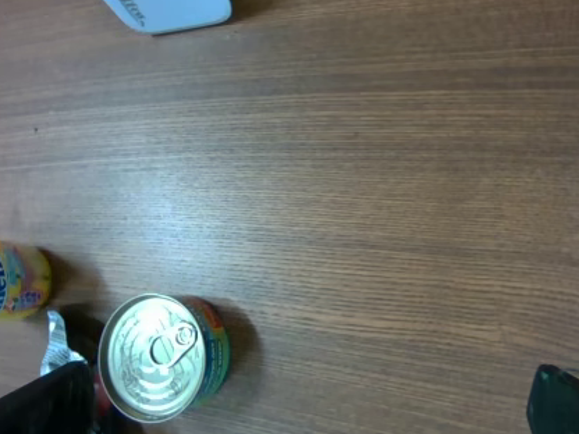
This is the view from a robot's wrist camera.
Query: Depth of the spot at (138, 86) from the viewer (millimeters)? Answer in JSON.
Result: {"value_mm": 353}
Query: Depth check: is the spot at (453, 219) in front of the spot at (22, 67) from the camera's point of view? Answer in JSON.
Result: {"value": true}
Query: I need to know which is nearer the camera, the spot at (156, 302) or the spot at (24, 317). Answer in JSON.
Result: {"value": "spot at (156, 302)"}
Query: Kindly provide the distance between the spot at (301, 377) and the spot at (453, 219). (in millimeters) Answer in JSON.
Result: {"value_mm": 130}
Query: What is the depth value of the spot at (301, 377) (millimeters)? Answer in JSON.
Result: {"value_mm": 271}
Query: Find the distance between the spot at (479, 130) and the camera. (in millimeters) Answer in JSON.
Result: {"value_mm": 260}
